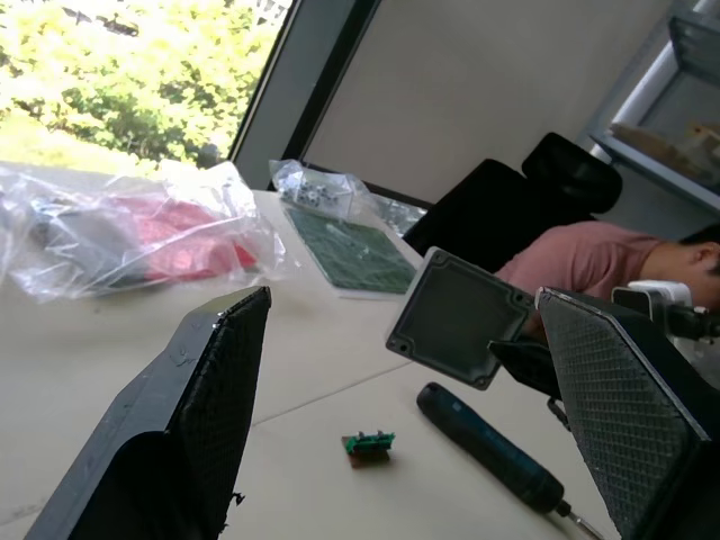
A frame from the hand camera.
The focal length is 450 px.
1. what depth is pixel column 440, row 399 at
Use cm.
45.7 centimeters
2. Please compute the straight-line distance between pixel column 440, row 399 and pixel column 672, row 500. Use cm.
41.0 centimeters
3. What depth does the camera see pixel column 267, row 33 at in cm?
102.4 centimeters
